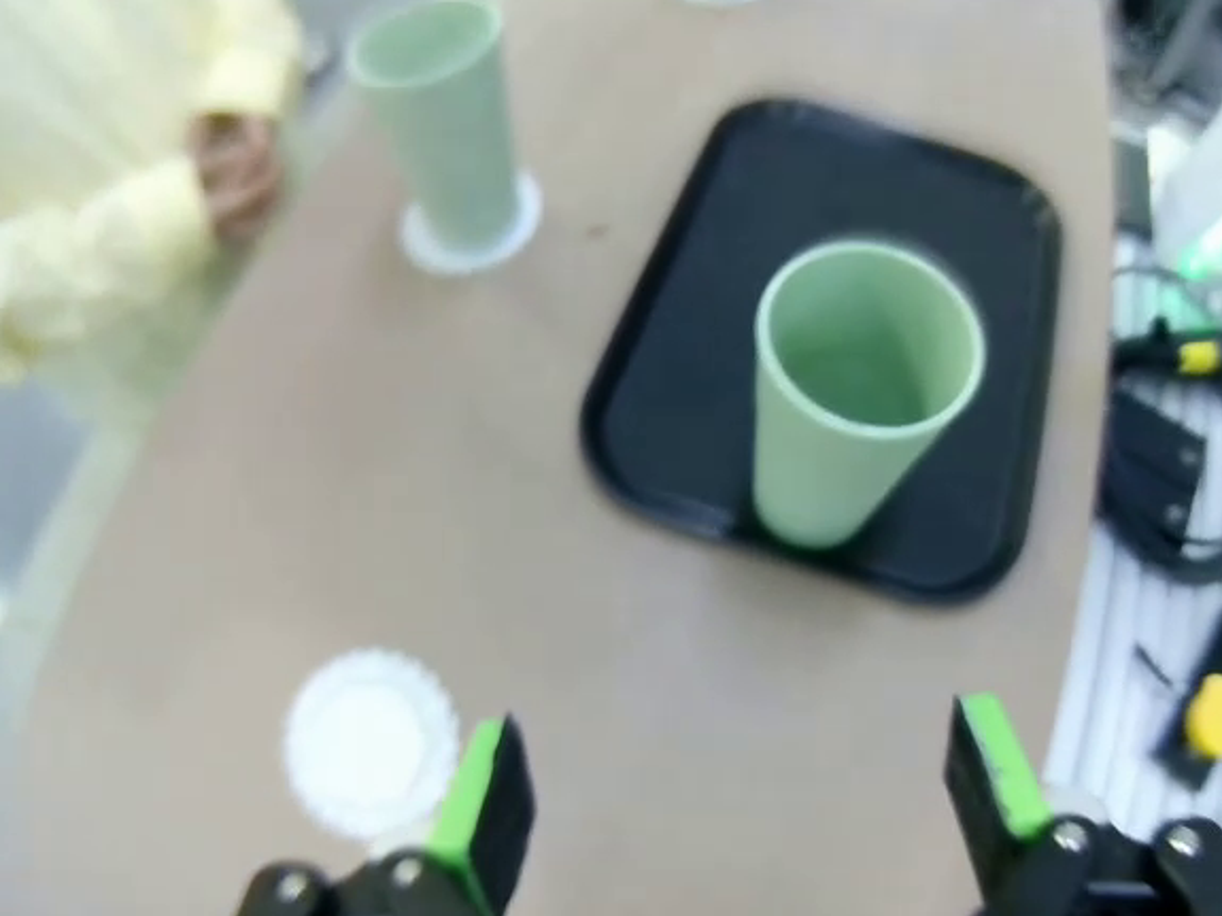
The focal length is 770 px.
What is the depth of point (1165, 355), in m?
0.60
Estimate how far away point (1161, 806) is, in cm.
48.0
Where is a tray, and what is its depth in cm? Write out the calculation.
Position in the image: (791, 175)
Endpoints: (639, 285), (1044, 405)
Size in the image = sqrt((1044 - 639)^2 + (405 - 285)^2) = 422 px
Physical size ≈ 26.2 cm
Depth = focal length * physical size / size in the image = 770 * 26.2 / 422 = 47.8 cm
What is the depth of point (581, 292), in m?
0.48
